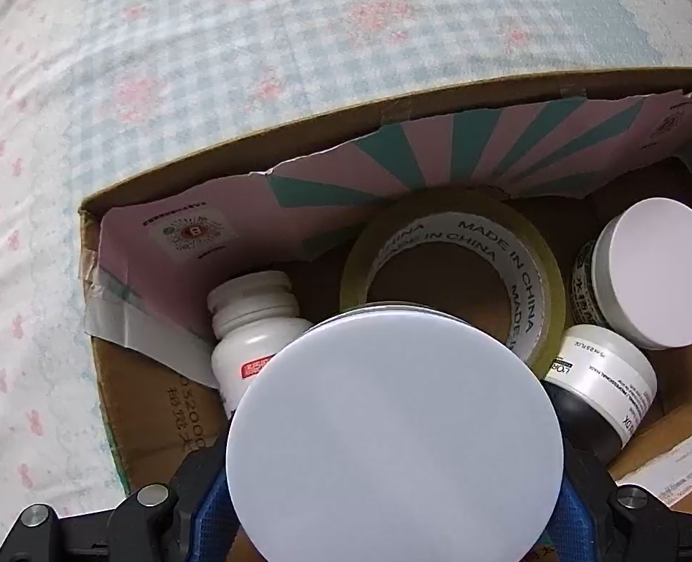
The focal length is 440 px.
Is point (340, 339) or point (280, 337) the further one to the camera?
point (280, 337)

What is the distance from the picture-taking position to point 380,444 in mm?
80

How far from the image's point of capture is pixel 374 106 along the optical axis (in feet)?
0.409

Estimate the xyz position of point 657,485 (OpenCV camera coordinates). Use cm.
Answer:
(11.8, 7.9, 12.5)

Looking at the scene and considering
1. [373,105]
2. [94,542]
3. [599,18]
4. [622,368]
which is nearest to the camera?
[94,542]

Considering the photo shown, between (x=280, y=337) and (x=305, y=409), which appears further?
(x=280, y=337)

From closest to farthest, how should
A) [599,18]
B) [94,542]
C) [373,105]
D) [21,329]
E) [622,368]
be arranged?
[94,542]
[373,105]
[622,368]
[21,329]
[599,18]

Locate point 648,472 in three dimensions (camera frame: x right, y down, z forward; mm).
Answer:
(121, 78, 135)

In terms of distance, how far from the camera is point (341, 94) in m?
0.233

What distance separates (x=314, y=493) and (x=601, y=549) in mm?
56

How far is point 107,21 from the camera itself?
26.7cm

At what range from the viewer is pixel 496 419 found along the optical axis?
3.10 inches

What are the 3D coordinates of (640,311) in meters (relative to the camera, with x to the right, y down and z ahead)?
(0.117, 0.011, 0.149)

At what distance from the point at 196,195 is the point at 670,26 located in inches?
14.59

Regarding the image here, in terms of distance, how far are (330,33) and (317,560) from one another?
26.8cm

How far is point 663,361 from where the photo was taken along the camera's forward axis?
0.615 feet

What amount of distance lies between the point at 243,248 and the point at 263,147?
59 mm

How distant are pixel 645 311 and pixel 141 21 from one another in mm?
363

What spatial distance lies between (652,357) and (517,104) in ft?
0.506

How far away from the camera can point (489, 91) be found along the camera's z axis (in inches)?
5.02

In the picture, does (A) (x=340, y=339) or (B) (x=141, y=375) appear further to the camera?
(B) (x=141, y=375)

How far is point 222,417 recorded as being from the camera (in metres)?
0.169

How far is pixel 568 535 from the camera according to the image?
71 millimetres
